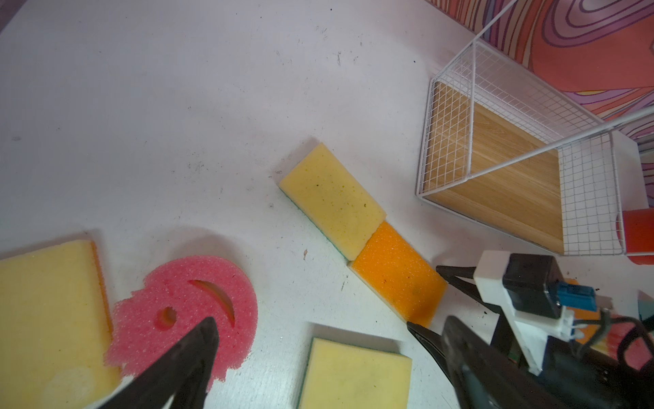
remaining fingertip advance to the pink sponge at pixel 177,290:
70 mm
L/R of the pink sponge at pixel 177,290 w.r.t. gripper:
left
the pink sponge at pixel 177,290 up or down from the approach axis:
down
